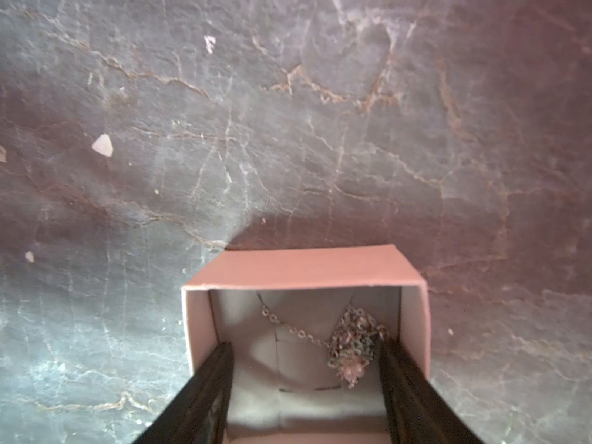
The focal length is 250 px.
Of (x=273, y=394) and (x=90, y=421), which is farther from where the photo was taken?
(x=90, y=421)

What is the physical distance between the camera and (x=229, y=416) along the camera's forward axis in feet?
0.34

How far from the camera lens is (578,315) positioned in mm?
100

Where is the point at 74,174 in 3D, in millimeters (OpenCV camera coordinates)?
(-95, -19, 109)

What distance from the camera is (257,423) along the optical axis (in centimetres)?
10.5

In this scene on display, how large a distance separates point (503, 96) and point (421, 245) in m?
0.06

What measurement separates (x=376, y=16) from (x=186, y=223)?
105 mm

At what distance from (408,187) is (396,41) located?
50mm

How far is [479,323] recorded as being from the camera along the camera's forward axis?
10.4 cm

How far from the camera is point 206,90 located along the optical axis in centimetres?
9.8

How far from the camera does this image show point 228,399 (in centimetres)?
9.6

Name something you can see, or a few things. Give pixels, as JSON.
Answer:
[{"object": "lidless box", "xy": [309, 267]}]

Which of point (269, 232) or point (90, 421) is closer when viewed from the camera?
point (269, 232)

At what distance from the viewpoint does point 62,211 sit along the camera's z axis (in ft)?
0.37

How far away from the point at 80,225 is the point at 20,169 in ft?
0.11

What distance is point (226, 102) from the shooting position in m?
0.10

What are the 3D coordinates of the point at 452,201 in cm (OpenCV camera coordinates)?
(6.2, -0.8, 9.6)

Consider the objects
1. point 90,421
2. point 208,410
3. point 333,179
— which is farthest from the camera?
point 90,421
